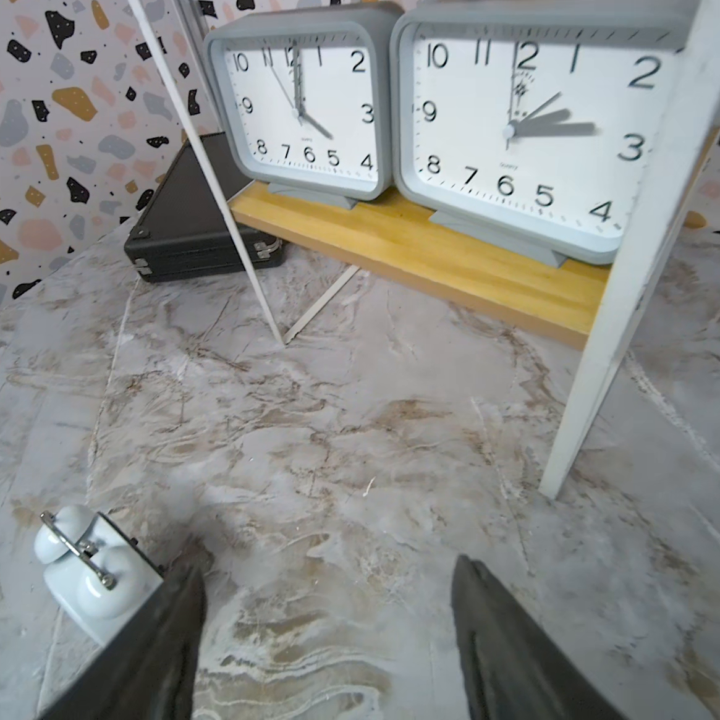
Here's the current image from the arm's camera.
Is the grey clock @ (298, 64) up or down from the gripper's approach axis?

up

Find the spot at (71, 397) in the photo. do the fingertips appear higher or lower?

lower

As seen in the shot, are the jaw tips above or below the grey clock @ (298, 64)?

below

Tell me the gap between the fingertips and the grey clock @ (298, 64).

28.3 centimeters

